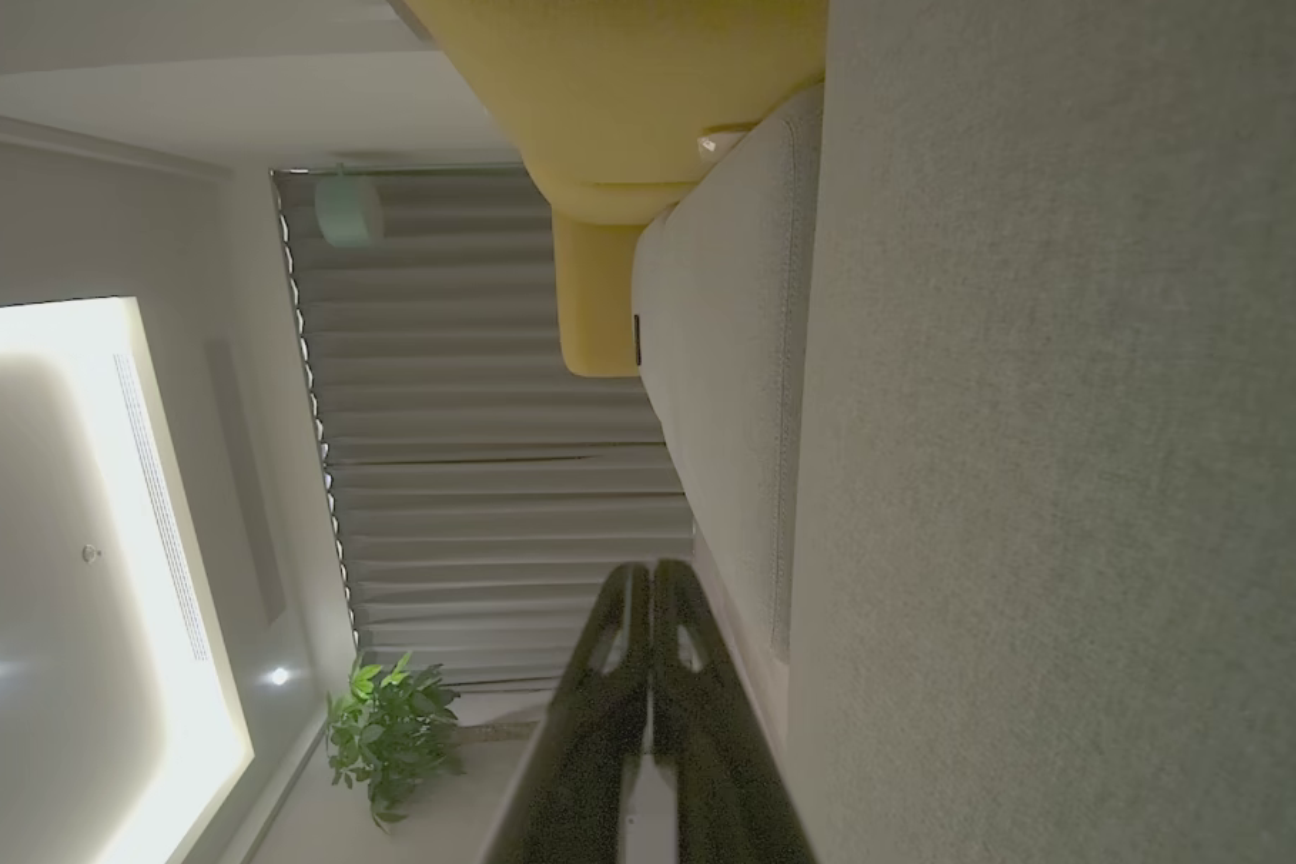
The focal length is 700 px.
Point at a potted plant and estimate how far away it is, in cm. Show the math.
Location: (392, 746)
Edge pixels: (334, 779), (449, 689)
Size in pixels = sqrt((449 - 334)**2 + (779 - 689)**2) = 146 px
True size ~ 72.6 cm
Depth = focal length * true size / size in pixels = 700 * 72.6 / 146 = 348.1 cm
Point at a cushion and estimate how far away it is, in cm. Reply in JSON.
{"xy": [747, 375], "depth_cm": 69.1}
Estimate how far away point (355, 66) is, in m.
1.73
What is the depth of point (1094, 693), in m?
0.17
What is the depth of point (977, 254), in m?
0.21
